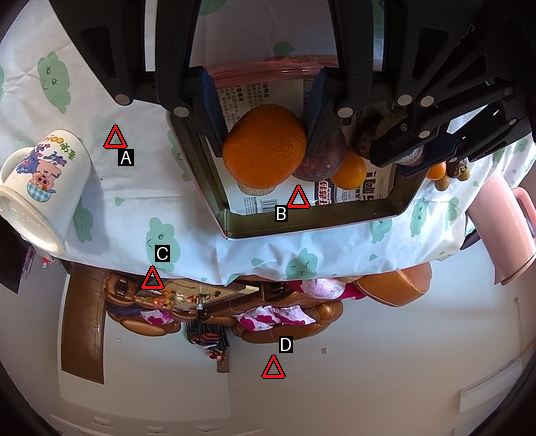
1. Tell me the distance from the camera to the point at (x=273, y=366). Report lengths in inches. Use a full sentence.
In camera coordinates, the point at (x=273, y=366) has a depth of 103.9 inches.
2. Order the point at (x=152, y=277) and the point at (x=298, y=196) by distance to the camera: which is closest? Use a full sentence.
Between the point at (x=152, y=277) and the point at (x=298, y=196), the lens is nearest to the point at (x=298, y=196).
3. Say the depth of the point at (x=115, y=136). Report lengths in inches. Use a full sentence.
The point at (x=115, y=136) lies at roughly 5.6 inches from the camera.
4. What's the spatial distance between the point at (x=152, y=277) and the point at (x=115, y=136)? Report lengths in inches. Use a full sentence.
The segment joining the point at (x=152, y=277) and the point at (x=115, y=136) has a length of 63.1 inches.
